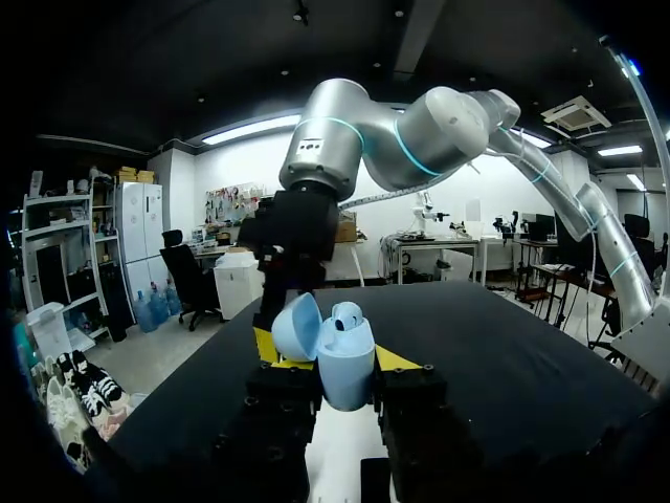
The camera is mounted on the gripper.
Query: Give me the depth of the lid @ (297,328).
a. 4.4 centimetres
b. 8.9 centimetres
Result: b. 8.9 centimetres
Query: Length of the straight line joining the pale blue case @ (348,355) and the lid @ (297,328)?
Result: 2.4 centimetres
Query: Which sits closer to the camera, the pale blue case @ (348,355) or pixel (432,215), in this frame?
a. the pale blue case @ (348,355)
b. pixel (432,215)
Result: a. the pale blue case @ (348,355)
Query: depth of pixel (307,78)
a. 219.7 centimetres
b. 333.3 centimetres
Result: a. 219.7 centimetres
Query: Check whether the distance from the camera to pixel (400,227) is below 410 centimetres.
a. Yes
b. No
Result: a. Yes
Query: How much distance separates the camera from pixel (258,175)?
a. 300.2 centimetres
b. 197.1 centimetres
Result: a. 300.2 centimetres
